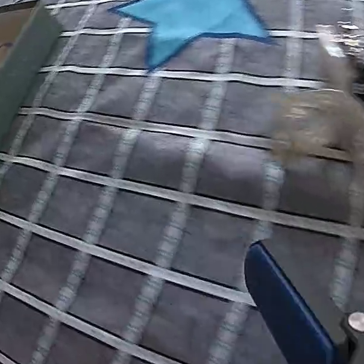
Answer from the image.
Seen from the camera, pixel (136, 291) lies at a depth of 17.5 centimetres.
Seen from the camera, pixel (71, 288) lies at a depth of 18.4 centimetres.
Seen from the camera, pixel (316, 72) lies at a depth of 19.8 centimetres.
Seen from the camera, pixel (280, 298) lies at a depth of 9.4 centimetres.
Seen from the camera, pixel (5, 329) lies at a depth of 18.1 centimetres.
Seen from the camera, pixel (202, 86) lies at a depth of 21.7 centimetres.
